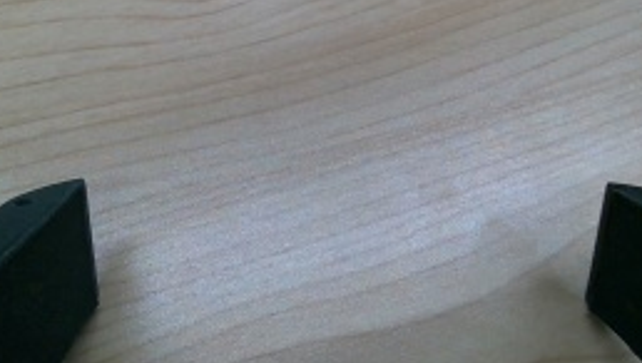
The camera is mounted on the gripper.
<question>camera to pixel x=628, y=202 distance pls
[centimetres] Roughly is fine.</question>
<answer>8</answer>
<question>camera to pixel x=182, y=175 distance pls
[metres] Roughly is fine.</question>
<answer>0.11</answer>
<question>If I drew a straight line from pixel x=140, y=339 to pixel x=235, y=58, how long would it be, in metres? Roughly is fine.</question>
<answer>0.06</answer>
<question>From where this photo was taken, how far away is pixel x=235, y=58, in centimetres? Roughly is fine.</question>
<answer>12</answer>
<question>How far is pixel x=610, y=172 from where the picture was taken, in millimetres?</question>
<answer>113</answer>
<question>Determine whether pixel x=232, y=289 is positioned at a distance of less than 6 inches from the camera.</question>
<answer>yes</answer>
